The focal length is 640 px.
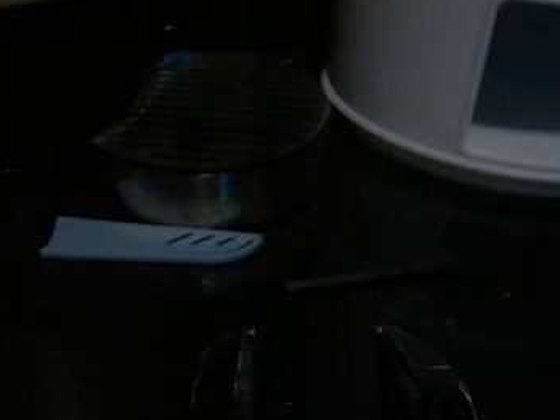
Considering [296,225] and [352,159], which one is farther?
[352,159]

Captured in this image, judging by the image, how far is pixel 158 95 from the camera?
345mm

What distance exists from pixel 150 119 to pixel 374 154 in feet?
0.415

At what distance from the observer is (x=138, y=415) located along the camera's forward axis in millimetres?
213

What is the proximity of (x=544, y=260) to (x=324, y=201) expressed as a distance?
0.107 meters

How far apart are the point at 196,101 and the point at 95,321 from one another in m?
0.139

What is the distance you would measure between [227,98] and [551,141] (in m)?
0.171

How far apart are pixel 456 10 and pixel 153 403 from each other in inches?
8.54

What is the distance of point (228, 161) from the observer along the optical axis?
29.7 centimetres

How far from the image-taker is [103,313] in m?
0.253

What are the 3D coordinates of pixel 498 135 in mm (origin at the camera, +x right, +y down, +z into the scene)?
(114, -38, 341)

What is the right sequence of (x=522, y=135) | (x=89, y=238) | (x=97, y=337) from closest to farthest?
1. (x=97, y=337)
2. (x=89, y=238)
3. (x=522, y=135)

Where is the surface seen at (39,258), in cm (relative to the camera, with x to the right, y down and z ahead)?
(-10.6, 2.1, 27.7)

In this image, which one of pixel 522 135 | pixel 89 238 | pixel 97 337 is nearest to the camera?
pixel 97 337

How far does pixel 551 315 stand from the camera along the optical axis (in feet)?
0.870

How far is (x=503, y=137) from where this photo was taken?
34.0 centimetres

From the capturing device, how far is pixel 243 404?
0.085 m

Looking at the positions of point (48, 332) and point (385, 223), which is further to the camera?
point (385, 223)

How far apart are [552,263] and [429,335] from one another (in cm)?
8.3

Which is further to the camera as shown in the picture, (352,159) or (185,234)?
(352,159)

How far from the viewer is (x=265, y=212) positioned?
1.010 feet

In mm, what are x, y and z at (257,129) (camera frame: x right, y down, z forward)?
(-11, -39, 319)

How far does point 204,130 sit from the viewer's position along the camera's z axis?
31.9cm
